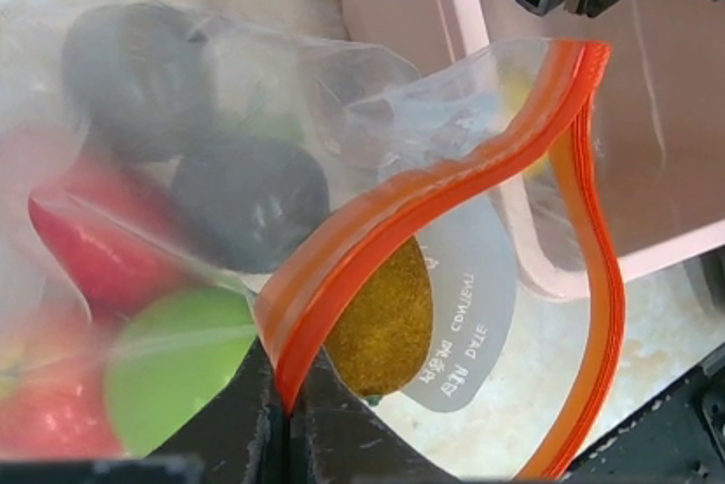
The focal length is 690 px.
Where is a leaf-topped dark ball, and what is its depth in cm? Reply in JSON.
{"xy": [135, 72], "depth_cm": 35.5}
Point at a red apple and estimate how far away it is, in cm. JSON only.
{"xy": [39, 378], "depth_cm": 31.3}
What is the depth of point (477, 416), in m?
0.433
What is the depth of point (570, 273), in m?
0.274
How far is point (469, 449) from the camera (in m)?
0.432
